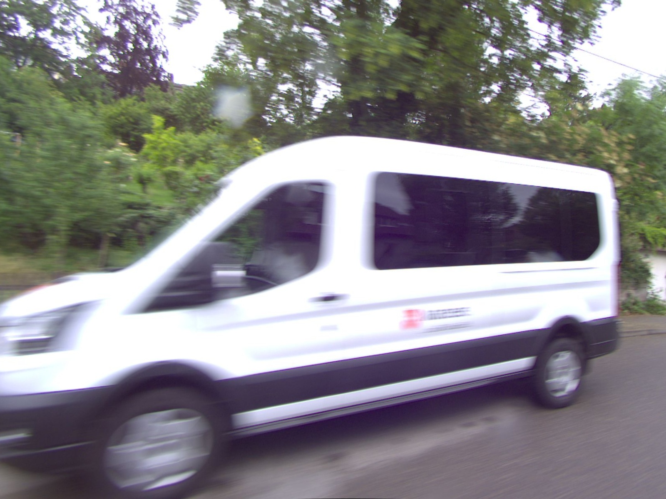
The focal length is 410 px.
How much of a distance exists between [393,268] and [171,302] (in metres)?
1.58

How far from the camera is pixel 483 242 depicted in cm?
354

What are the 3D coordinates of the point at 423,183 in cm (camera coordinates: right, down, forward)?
(76, -53, 341)

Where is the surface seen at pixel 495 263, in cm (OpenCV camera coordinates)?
(147, 12, 364)

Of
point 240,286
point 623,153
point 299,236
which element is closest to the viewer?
point 240,286

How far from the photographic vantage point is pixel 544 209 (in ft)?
13.0

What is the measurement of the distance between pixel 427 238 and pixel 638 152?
9.90 m

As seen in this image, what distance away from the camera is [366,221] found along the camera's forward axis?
3.11 metres

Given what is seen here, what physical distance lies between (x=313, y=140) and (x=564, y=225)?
2.64m

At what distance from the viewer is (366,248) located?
3.06 metres

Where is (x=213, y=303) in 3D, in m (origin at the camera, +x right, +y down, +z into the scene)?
(-0.75, 0.33, 2.60)

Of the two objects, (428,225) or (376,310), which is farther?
(428,225)

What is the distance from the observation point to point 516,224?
12.6 feet

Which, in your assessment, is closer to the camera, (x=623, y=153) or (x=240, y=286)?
(x=240, y=286)

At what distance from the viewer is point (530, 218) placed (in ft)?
12.9

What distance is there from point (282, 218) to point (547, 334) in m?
3.04

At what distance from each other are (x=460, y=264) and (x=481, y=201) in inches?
22.4

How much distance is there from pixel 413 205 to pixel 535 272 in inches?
59.3

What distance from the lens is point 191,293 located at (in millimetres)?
2491

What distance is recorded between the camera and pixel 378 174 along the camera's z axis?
3.15 meters

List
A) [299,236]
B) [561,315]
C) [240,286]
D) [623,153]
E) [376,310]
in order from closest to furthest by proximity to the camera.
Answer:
[240,286]
[299,236]
[376,310]
[561,315]
[623,153]

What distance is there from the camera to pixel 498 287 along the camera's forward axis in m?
3.66
